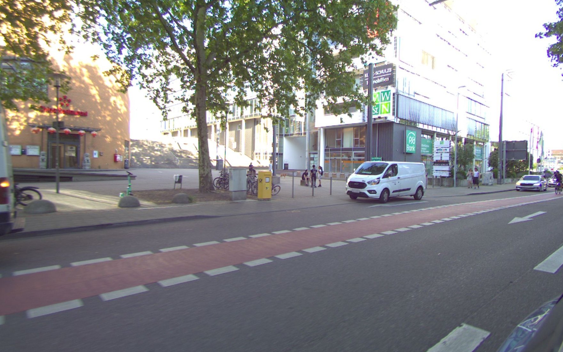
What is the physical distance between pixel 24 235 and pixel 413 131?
38956 mm

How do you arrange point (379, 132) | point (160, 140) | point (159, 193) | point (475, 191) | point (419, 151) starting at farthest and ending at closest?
point (160, 140)
point (419, 151)
point (379, 132)
point (475, 191)
point (159, 193)

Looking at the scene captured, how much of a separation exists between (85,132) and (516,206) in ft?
108

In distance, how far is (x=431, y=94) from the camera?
41.9 meters

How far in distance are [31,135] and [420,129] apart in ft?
136

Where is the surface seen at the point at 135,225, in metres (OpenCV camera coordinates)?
(-3.87, 1.26, 8.34)

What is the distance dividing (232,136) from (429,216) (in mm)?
54134

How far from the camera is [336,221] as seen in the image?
944 centimetres

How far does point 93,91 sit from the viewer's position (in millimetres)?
30062

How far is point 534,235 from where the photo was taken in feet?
25.1

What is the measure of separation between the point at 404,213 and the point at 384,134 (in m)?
27.6

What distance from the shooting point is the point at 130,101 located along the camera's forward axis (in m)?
39.1

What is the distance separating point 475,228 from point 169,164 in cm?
3973

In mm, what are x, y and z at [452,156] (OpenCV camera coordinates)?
(16832, -1859, 31789)

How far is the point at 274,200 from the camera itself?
13922 mm

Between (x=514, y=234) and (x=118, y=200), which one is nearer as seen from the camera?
(x=514, y=234)

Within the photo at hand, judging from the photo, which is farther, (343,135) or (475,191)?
(343,135)

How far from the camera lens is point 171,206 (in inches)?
451

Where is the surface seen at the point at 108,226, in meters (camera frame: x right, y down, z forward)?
(-4.47, 1.26, 8.13)

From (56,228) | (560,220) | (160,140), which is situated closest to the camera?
(56,228)

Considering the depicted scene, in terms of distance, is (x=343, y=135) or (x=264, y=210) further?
(x=343, y=135)

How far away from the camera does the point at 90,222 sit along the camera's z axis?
8.06 m

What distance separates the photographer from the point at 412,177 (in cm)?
1659
